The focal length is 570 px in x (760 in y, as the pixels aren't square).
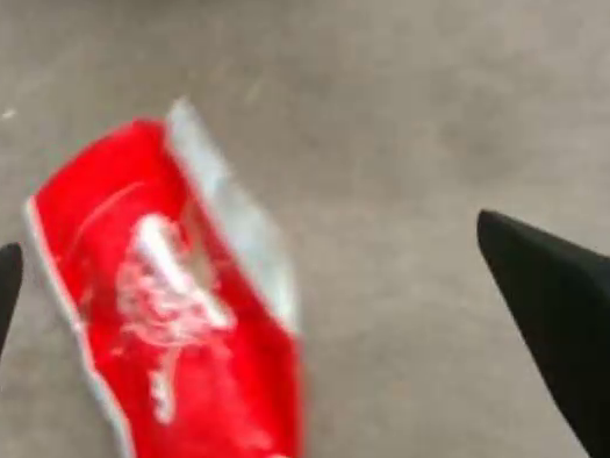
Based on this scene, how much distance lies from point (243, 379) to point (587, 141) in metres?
0.294

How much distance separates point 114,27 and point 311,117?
137 mm

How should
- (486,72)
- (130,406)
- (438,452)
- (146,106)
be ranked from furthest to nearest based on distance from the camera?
(486,72), (146,106), (438,452), (130,406)

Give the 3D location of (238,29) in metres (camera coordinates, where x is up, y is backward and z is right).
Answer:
(0.102, -0.386, -0.046)

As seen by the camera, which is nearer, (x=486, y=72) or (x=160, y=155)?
(x=160, y=155)

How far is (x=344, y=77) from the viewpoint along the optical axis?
0.386m

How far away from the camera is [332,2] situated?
0.425m

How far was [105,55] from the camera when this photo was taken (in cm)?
34.4

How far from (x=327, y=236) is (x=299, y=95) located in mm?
84

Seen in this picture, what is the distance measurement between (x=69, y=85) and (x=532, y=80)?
0.318 m

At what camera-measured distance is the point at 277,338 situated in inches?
8.67

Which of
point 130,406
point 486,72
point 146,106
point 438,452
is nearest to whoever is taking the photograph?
point 130,406

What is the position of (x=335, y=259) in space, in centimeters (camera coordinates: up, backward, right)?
(-1.2, -31.0, 1.4)

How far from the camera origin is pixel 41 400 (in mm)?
232

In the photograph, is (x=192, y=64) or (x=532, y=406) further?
(x=192, y=64)

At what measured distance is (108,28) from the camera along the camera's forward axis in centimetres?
35.7

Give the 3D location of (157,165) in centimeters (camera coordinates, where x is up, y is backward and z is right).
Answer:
(2.2, -25.6, -6.8)

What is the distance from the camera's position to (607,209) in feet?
1.251

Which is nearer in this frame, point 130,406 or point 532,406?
point 130,406

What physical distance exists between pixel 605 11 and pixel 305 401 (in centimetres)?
38.9

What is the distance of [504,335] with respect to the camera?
31.4cm

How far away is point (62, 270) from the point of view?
251 millimetres

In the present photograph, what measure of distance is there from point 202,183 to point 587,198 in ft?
0.857
